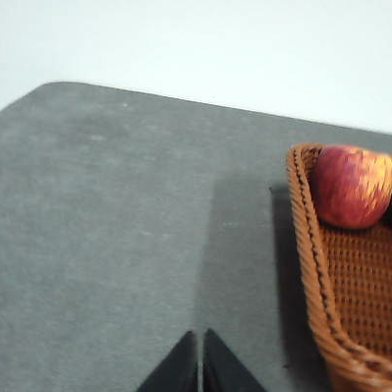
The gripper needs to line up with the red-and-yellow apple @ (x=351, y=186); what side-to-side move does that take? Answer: Right 12.3 cm
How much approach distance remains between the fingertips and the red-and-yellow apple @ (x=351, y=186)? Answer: 25.4 cm
